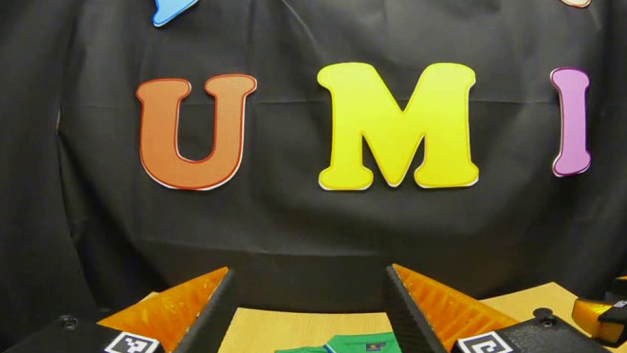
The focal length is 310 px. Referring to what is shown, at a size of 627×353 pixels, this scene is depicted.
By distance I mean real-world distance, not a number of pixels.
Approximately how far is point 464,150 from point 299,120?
35.3 cm

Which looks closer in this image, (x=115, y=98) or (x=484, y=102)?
(x=484, y=102)

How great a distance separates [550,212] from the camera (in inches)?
22.42

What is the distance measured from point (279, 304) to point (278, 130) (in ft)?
1.469

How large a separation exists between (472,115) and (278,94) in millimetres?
420

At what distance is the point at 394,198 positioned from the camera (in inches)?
23.53

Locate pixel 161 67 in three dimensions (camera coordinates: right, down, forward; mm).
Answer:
(-385, -300, 648)

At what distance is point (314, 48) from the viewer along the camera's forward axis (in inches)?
23.84

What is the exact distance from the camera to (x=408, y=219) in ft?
1.960

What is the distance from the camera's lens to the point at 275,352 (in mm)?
473

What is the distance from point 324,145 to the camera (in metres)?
0.606

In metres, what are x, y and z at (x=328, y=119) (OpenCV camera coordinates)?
(0.031, -0.132, 0.604)

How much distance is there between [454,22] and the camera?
0.573 m

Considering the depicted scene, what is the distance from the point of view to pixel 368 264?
0.618 metres

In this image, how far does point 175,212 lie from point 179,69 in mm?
384

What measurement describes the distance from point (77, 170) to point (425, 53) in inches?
35.44

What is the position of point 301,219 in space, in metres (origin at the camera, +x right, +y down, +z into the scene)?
(-0.025, 0.101, 0.615)

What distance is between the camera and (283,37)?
613 millimetres

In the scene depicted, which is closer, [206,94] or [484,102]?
[484,102]

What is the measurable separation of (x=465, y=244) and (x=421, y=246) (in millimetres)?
103
